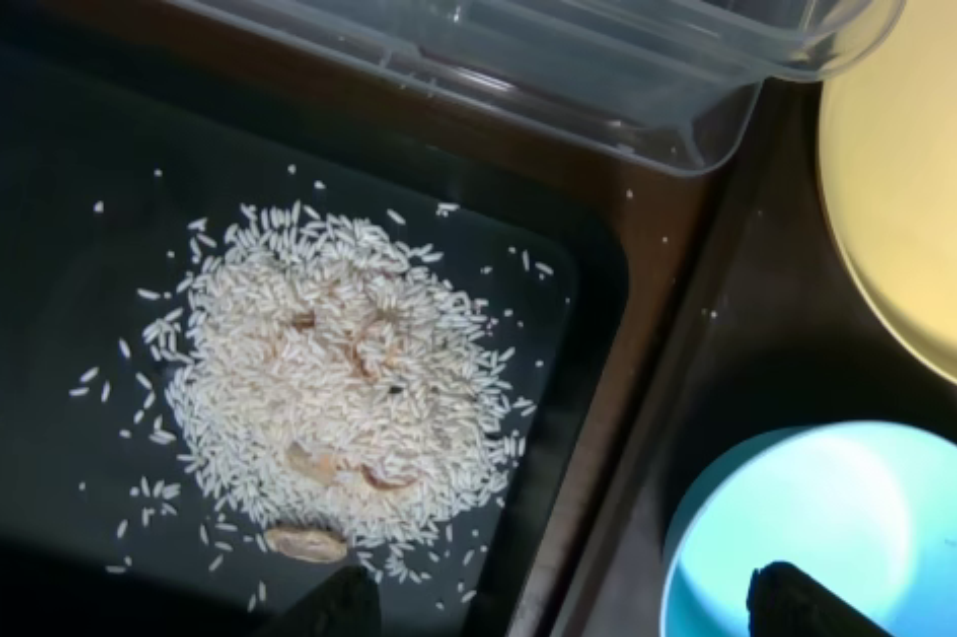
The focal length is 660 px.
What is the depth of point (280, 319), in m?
0.217
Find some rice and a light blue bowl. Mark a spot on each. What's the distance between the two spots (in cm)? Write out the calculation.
Rice: at (337, 368), depth ≈ 21.6 cm
Light blue bowl: at (860, 500), depth ≈ 24.3 cm
Gap in the image plane ≈ 19.1 cm
Depth gap = 24.3 - 21.6 = 2.7 cm
Straight-line distance = √(gap in the image plane² + depth gap²) = √(19.1² + 2.7²) = 19.3 cm
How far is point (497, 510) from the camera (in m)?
0.236
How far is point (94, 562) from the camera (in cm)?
22.5
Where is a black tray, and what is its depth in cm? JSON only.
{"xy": [35, 143], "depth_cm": 20.8}
